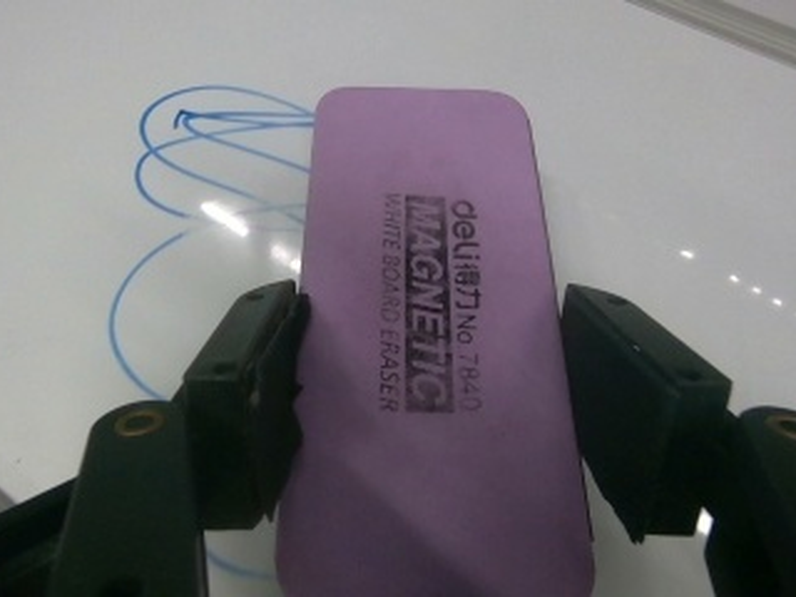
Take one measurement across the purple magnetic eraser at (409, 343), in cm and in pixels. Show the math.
Actual span ≈ 4.2 cm
Edges: (304, 343), (560, 343)
Apparent span = 560 - 304 = 256 px
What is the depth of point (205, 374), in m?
0.068
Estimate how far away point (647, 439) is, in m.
0.070
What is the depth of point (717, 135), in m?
0.164
